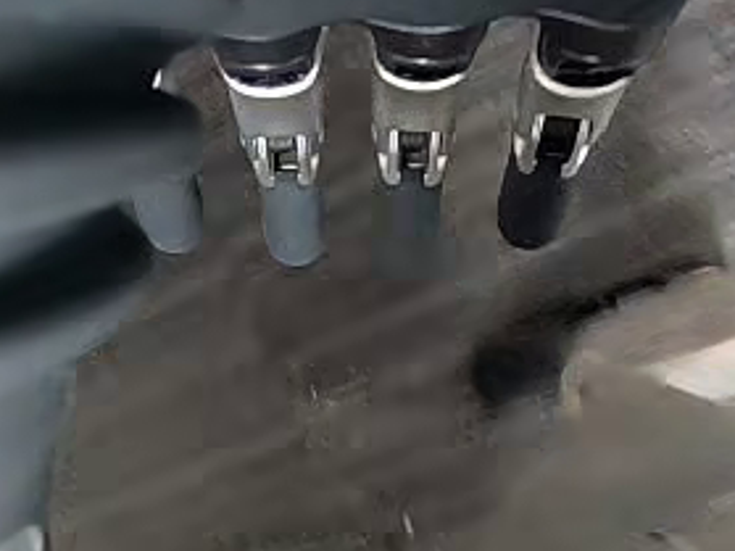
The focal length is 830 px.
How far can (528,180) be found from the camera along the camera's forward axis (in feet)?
0.627

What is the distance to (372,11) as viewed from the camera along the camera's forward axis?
9.2 cm

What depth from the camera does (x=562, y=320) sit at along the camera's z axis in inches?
22.96

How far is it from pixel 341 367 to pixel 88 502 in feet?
0.886

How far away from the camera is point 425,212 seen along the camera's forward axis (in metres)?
0.218

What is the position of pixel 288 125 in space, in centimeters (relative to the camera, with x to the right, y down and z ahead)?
(-1.6, -3.0, 17.2)

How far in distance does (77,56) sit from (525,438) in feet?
1.865

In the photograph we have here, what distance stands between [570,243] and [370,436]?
0.669ft

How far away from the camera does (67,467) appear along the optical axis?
2.319 feet

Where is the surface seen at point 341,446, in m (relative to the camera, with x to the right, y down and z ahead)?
(-0.021, 0.134, 0.633)

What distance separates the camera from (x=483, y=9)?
0.097 metres

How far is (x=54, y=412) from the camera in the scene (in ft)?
0.230

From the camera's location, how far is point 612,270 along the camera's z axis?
1.886 feet

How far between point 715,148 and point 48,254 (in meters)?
0.562

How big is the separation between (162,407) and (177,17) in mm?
649

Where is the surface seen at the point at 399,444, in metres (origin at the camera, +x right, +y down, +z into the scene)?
(0.024, 0.129, 0.620)

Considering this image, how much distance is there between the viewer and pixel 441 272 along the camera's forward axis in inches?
23.87
